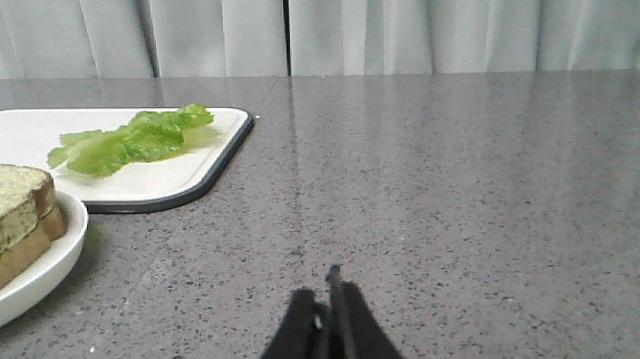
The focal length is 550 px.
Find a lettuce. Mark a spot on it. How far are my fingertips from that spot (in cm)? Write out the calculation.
Where the fingertips would meet: pixel (330, 329), depth ≈ 11.7 cm
Lettuce: pixel (153, 136), depth ≈ 47.3 cm
Forward = object depth - fingertip depth = 47.3 - 11.7 = 35.6 cm
Right of the fingertips ≈ -14.3 cm
Down from the fingertips ≈ -6.8 cm
Straight-line distance = √(forward² + right² + down²) = √(35.6² + (-14.3)² + (-6.8)²) = 39.0 cm
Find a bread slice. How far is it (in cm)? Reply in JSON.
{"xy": [6, 197], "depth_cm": 32.4}
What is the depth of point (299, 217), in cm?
37.1
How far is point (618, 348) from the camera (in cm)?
24.4
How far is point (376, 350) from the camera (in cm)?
8.6
